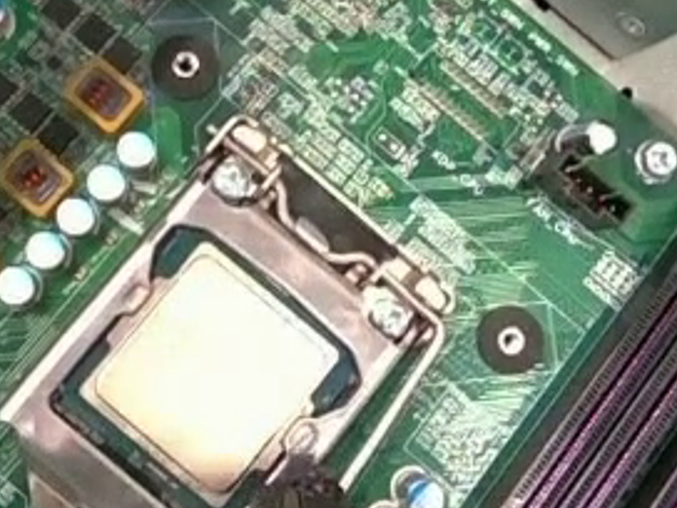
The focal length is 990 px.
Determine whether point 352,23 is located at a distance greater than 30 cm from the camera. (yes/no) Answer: no
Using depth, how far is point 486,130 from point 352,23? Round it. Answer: 3 cm
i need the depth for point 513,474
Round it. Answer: 18 cm
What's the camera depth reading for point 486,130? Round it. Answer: 18 cm
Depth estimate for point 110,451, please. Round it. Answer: 16 cm
